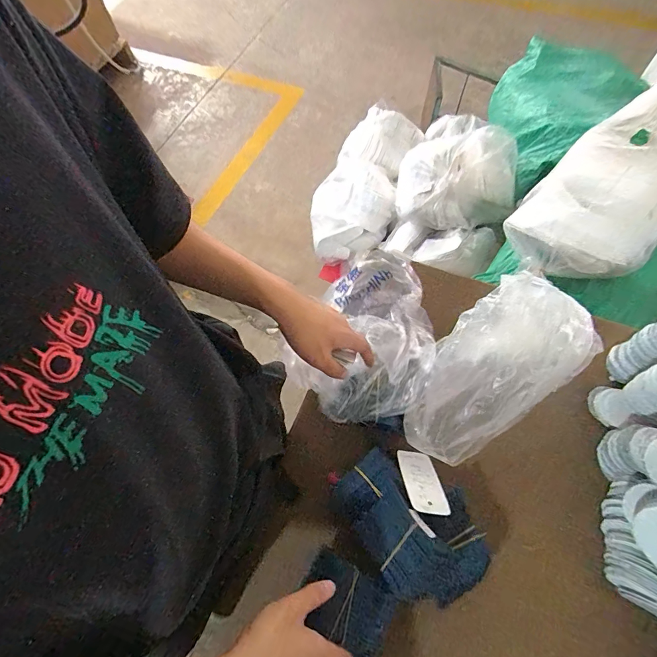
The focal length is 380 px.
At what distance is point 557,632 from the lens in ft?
1.615

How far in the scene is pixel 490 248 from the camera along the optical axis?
1282 mm

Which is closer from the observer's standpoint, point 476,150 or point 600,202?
point 600,202

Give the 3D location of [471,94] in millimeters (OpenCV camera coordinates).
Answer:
(858, -1407, 2313)

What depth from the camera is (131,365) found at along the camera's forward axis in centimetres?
23.8

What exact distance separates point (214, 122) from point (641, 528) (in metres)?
2.370

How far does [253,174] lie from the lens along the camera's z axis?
1918 millimetres

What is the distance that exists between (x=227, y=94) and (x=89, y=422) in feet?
8.323

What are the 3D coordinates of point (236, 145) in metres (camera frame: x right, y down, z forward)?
(-0.500, -0.990, 2.081)

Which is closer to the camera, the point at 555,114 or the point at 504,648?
the point at 504,648

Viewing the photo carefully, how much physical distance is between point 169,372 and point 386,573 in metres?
0.361

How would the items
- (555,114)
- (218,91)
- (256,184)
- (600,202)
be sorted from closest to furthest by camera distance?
(600,202) → (555,114) → (256,184) → (218,91)

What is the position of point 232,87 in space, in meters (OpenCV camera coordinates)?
(-0.575, -1.451, 2.314)

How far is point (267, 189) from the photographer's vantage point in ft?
6.013

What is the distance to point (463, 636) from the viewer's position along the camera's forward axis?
512mm

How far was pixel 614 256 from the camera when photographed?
865 mm

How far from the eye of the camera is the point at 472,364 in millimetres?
549

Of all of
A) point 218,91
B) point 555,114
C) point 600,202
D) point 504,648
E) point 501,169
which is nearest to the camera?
point 504,648

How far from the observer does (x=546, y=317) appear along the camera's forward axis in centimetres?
53.1

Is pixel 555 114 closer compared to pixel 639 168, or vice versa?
pixel 639 168

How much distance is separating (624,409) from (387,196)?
1152 mm

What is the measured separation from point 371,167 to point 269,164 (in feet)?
2.040

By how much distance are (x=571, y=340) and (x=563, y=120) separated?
4.017 ft
